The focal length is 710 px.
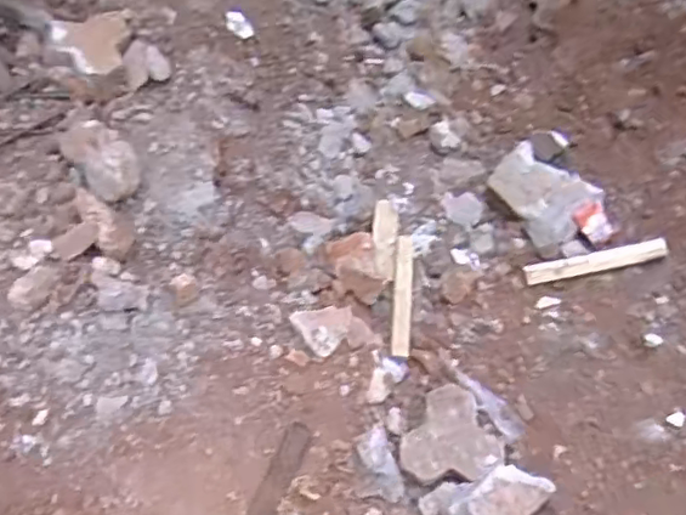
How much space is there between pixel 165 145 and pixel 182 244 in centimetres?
23.8

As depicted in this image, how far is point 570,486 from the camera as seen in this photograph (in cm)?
126.4

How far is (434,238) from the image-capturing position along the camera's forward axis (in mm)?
1587

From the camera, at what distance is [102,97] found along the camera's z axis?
4.865ft

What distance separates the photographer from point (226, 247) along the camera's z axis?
145.6 centimetres

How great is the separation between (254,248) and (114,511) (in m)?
0.578

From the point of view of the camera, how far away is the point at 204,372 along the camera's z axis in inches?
51.92

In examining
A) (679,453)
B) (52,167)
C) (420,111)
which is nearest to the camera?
(679,453)

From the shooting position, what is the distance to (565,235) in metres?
1.492

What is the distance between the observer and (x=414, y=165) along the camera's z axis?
5.506 feet

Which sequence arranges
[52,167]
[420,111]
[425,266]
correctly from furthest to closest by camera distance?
[420,111] → [425,266] → [52,167]

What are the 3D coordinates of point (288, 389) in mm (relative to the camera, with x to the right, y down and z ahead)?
(-104, 250, 1338)

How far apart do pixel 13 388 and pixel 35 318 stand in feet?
0.407

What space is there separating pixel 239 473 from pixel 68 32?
1.033 m

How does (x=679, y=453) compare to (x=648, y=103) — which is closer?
(x=679, y=453)

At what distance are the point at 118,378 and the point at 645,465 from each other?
3.105 ft

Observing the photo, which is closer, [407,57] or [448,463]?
[448,463]

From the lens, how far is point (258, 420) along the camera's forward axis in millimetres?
1303

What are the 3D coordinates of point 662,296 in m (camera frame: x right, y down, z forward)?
(0.623, 0.077, 1.383)

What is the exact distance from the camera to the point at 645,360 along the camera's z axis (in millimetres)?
1345

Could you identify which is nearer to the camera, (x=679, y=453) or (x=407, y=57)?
(x=679, y=453)

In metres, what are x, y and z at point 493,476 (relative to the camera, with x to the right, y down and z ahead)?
(0.267, 0.388, 1.252)

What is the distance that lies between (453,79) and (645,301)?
0.739m
